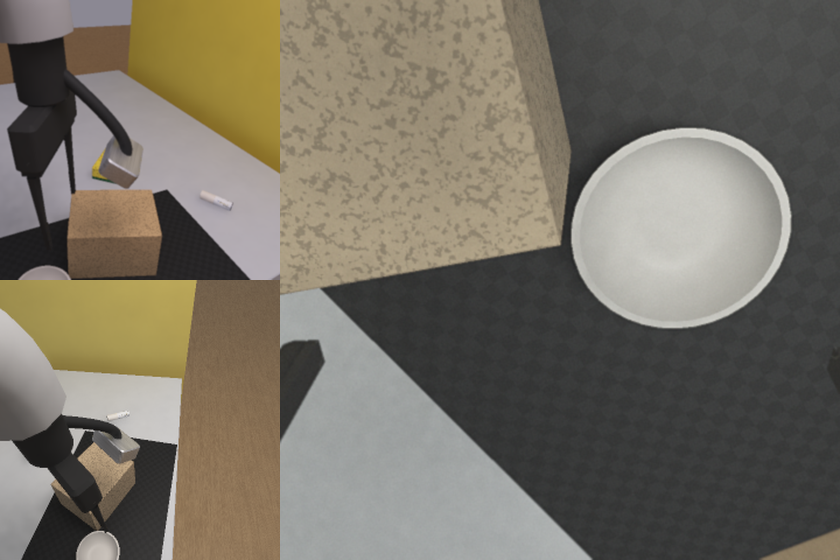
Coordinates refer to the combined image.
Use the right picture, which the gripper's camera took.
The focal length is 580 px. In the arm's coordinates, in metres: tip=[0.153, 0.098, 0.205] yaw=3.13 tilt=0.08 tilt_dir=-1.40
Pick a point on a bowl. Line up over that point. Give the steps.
Bowl: at (680, 228)
Where the gripper would land: (584, 159)
Error right in the picture ≈ 0.039 m
Error up in the picture ≈ -0.026 m
Picture right, in the arm's axes = (cos(yaw), sin(yaw)) = (cos(3.13), sin(3.13)) = (-1.000, 0.012)
Picture up, in the arm's axes = (-sin(yaw), cos(yaw)) = (-0.012, -1.000)
Move = error right * picture right + error up * picture up = 0.039 * (-1.000, 0.012) + (-0.026) * (-0.012, -1.000) = (-0.039, 0.026) m
Goal = tip + move = (0.153, 0.098) + (-0.039, 0.026) = (0.114, 0.124) m
Length of the move = sqrt((-0.039)^2 + 0.026^2) = 0.047 m
Lined up before the move (within 0.02 m)? 0.047 >= 0.02, so no
